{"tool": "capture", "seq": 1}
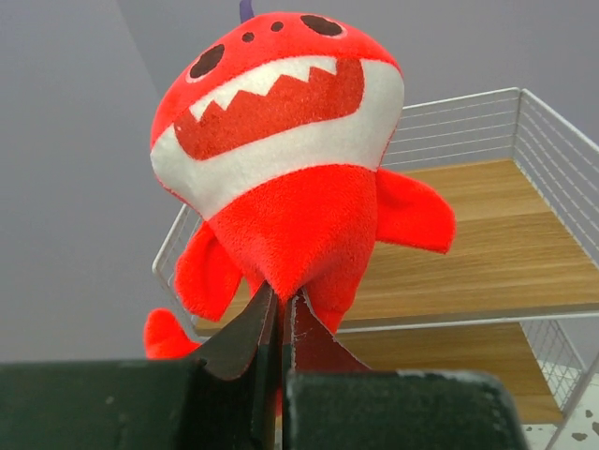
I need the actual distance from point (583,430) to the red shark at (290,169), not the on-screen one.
Roughly 65.0cm

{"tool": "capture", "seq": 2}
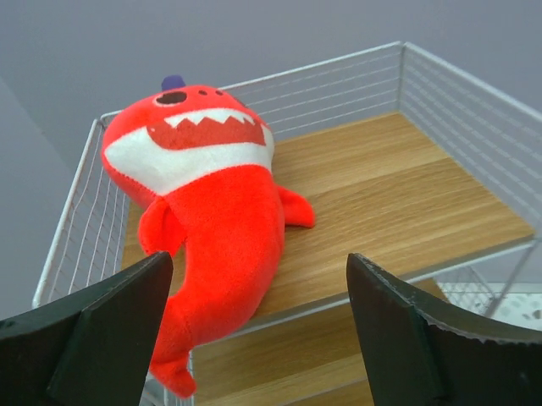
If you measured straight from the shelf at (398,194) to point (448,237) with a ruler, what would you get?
Roughly 5.1cm

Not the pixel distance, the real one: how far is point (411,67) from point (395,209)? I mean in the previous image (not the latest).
Roughly 38.1cm

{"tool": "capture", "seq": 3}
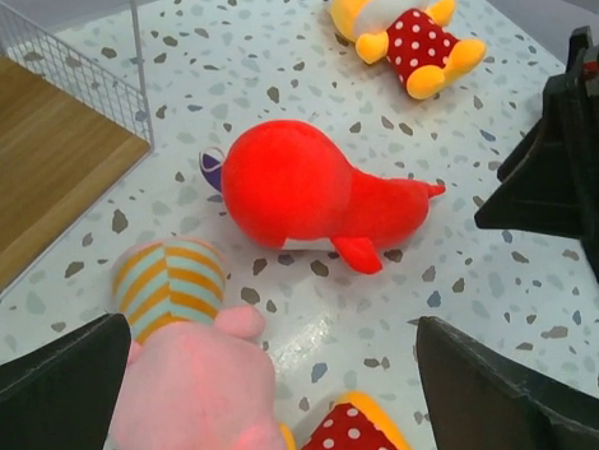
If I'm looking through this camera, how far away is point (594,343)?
Roughly 47.3cm

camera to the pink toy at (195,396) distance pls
Roughly 30.3cm

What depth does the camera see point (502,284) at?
Roughly 49.0cm

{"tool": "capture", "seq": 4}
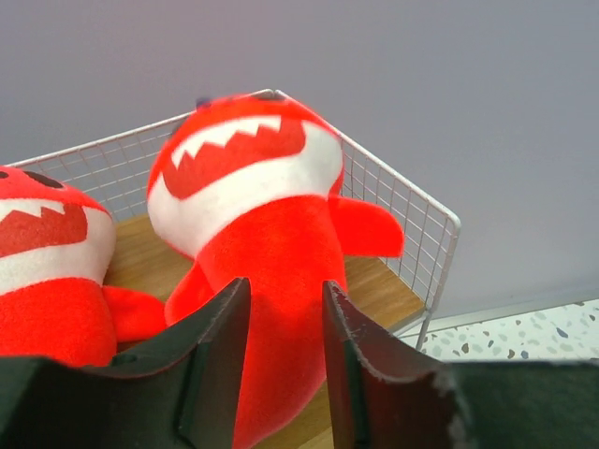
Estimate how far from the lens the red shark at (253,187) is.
Roughly 16.8cm

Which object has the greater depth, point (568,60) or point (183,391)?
Point (568,60)

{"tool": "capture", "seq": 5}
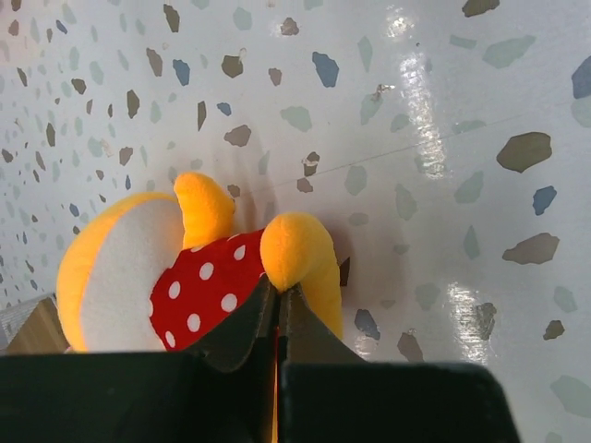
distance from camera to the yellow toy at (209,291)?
Roughly 15.7cm

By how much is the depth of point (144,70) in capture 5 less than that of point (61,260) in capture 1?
22.8cm

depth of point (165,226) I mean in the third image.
Roughly 45.9cm

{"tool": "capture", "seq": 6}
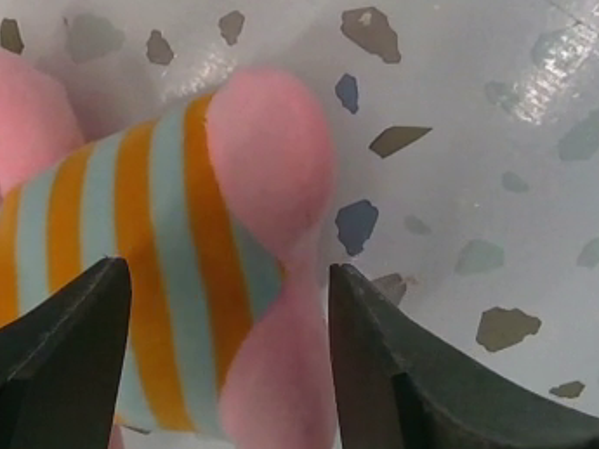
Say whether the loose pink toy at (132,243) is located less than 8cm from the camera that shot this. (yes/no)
No

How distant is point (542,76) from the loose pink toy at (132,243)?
Roughly 12.2cm

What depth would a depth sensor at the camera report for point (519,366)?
Roughly 22.3cm

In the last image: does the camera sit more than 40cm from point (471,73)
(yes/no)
No

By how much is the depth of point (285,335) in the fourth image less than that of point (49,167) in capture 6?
3.3cm

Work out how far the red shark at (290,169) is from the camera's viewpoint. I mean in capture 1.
Roughly 12.6cm

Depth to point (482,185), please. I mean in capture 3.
Roughly 55.3cm

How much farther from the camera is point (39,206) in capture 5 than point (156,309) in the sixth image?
20.9cm

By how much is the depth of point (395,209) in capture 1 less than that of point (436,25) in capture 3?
41.0cm

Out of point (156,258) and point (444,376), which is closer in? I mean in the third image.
Point (444,376)

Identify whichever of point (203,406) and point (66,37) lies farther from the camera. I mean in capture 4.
Point (66,37)

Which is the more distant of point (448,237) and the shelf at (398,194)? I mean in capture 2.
The shelf at (398,194)

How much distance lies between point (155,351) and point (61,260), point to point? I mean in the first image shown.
Roughly 41.6cm

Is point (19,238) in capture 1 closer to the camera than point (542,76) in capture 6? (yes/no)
No

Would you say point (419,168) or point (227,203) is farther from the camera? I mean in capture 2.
Point (419,168)

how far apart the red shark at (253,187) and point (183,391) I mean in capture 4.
Roughly 11.4cm

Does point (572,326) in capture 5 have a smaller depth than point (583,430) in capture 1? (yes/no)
Yes

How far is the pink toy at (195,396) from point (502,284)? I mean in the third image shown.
Roughly 32.9cm

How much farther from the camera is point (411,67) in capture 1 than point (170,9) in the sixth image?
27.4cm

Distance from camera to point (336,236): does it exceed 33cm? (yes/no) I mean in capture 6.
No

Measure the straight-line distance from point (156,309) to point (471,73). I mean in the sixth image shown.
Roughly 11.0cm

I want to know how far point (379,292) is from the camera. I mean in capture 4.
Roughly 22.2cm

